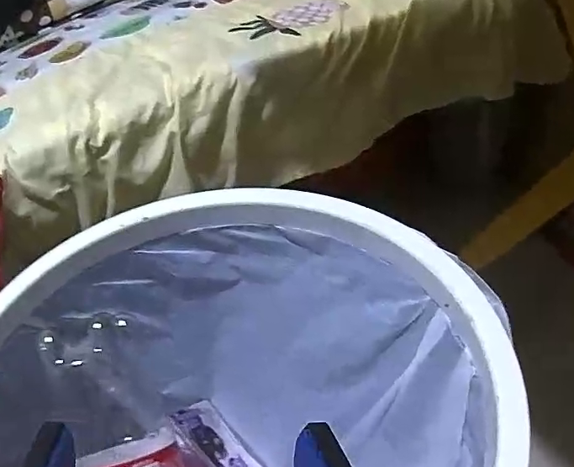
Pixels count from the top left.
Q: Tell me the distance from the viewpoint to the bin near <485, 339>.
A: around 7.1 inches
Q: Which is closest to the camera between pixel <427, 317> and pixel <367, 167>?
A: pixel <427, 317>
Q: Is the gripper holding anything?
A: No, the gripper's two dark fingertips are apart and don't appear to be holding anything.
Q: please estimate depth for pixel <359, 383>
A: around 9.9 inches
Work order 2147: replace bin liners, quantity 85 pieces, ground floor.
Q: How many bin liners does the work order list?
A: The work order lists 85 pieces.
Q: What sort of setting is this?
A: Indoors, beside a cloth-covered table
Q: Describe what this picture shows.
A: A gripper's dark fingertips reach over a round white bin lined with a plastic bag and holding some packaging, next to a table with a yellow fruit-patterned cloth.
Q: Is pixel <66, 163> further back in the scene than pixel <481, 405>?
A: yep
